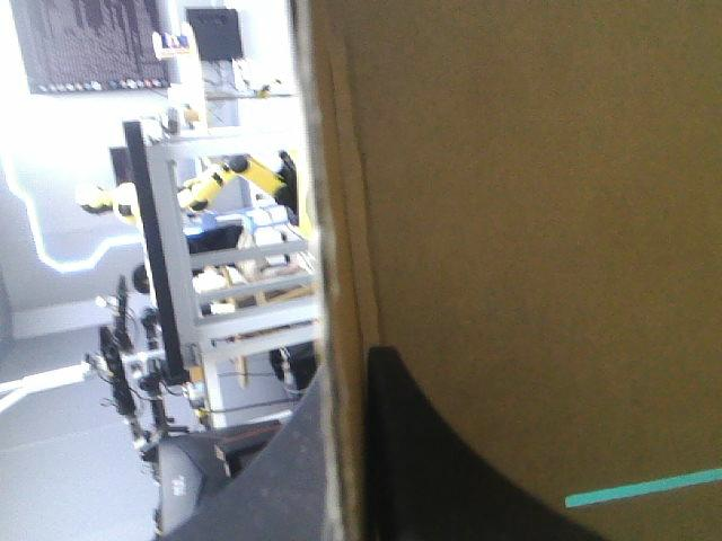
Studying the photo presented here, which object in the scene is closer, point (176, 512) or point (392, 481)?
point (392, 481)

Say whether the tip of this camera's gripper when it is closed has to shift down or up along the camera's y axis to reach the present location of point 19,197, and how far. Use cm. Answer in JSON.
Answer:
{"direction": "up", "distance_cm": 32.4}

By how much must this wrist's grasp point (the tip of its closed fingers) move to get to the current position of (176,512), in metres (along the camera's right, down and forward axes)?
(-0.396, 0.561, 1.116)

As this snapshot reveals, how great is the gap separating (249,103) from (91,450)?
2.183m

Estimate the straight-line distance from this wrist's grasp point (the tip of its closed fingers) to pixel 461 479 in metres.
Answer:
0.051

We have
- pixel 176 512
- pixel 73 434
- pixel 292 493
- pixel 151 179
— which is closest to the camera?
pixel 292 493

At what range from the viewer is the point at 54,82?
3.639 meters

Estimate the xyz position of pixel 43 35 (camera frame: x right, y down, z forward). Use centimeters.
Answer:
(-198.1, -131.6, 357.0)

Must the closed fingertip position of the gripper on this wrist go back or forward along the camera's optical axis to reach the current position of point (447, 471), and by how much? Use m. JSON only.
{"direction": "back", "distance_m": 0.048}

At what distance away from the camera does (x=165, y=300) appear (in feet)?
5.569

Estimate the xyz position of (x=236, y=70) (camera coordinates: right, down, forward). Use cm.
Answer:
(-75.3, -108.4, 351.5)

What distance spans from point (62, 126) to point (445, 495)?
4.163 m

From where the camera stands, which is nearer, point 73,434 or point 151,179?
point 151,179

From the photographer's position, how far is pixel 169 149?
5.533 ft

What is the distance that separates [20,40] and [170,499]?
3383 mm

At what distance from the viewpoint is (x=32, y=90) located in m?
3.585

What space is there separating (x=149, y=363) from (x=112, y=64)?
2.677m

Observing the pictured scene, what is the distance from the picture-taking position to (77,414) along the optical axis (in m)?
3.065

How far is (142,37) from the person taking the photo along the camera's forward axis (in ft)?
12.332

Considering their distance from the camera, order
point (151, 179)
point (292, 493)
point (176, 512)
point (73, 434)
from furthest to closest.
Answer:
point (73, 434), point (151, 179), point (176, 512), point (292, 493)

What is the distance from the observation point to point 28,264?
147.03 inches

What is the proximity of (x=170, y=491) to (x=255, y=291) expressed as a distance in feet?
3.405

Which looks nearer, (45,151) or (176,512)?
(176,512)

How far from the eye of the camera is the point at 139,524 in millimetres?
2375

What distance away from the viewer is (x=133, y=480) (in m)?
2.600

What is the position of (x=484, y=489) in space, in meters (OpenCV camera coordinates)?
(0.015, 0.030, 0.068)

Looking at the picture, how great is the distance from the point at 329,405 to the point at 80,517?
9.372 feet
